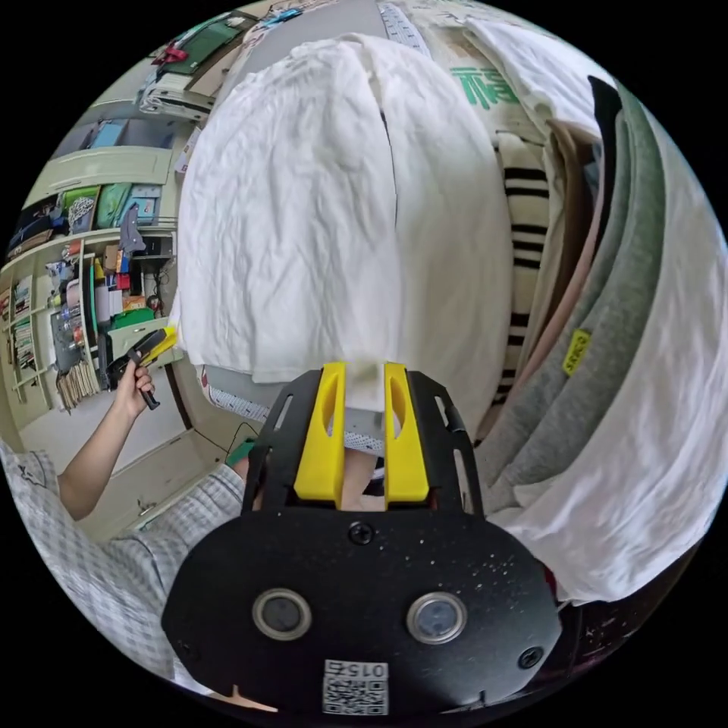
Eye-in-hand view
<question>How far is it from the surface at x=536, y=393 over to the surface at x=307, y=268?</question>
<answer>~23.8cm</answer>
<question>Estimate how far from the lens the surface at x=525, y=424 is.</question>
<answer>~12.8cm</answer>
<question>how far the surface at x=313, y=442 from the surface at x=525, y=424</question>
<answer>~14.8cm</answer>
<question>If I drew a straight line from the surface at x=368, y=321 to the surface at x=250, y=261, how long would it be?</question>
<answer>~19.0cm</answer>
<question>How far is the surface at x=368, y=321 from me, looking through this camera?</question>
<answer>~20.0cm</answer>
